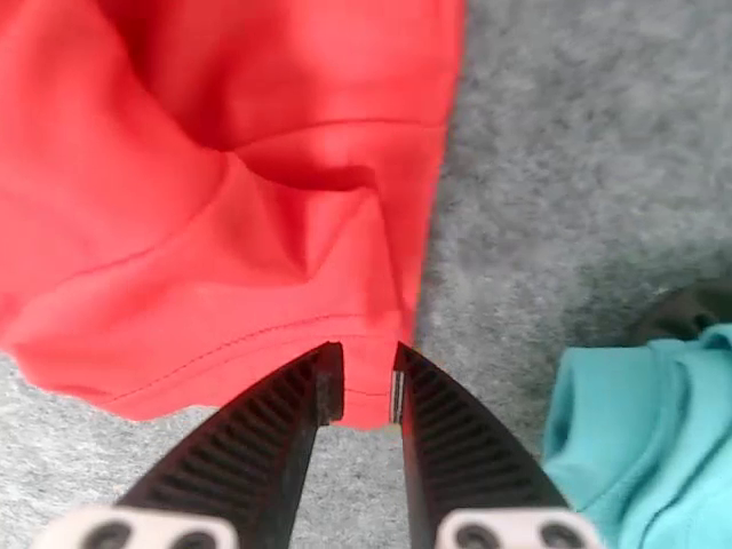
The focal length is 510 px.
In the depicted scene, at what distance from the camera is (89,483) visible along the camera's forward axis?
0.205 m

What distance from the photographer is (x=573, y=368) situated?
0.409 ft

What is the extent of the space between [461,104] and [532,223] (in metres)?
0.036

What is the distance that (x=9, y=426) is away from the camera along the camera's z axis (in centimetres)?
19.0

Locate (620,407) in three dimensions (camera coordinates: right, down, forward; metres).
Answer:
(0.057, 0.031, 0.121)

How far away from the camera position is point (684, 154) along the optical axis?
0.122 metres

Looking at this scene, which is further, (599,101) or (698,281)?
(698,281)

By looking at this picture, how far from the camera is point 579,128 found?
0.121m

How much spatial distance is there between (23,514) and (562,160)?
0.253 m

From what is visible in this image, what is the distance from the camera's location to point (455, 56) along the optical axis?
112mm

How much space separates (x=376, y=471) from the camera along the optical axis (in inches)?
7.46

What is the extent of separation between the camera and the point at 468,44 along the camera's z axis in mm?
113

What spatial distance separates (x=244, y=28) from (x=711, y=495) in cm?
15.6

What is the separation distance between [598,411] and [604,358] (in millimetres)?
13

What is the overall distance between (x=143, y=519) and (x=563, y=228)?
0.367 ft

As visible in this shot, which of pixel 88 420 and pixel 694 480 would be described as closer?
pixel 694 480

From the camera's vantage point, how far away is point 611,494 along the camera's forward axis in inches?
5.49

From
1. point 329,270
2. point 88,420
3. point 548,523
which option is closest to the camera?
point 548,523

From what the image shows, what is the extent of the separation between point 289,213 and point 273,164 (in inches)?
0.48

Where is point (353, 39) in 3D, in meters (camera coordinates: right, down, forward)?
(-0.005, -0.050, 0.110)

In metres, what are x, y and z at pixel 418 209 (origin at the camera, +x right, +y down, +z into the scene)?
(0.010, -0.016, 0.128)

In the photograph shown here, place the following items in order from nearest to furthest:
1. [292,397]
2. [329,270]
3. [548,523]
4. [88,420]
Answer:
[548,523], [292,397], [329,270], [88,420]

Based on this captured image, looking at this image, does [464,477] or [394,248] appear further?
[394,248]
